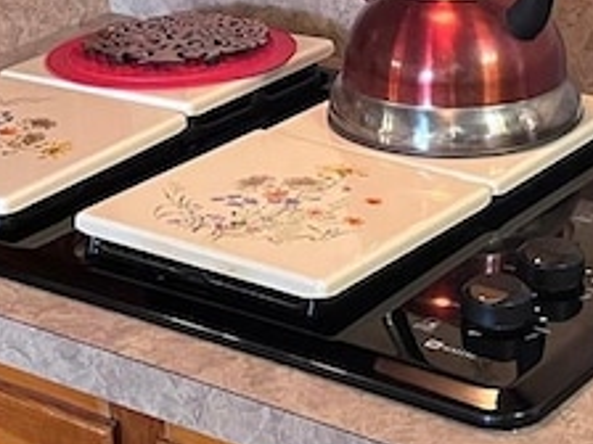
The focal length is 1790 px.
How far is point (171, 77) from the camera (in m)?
1.701
